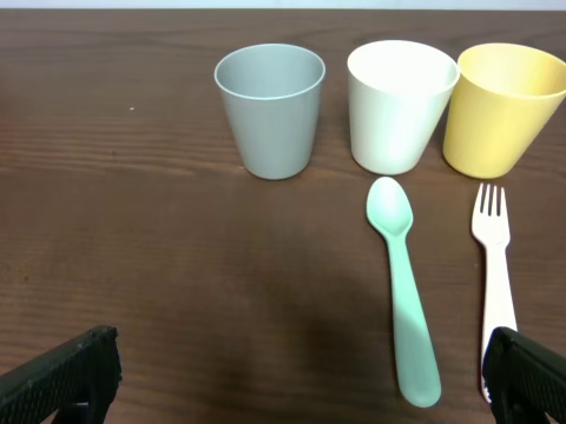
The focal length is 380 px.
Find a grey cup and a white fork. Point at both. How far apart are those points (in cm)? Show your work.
Grey cup: at (269, 108), depth: about 24.8 cm
White fork: at (493, 277), depth: about 24.4 cm
Offset across the image: about 18.0 cm
Depth offset = 24.8 - 24.4 = 0.4 cm
Straight-line distance = sqrt(offset across the image^2 + depth offset^2) = sqrt(18.0^2 + 0.4^2) = 18.0 cm
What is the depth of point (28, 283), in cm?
25.2
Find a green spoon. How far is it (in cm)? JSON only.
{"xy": [406, 293], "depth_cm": 23.4}
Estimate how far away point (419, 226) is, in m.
0.28
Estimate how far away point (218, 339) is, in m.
0.23
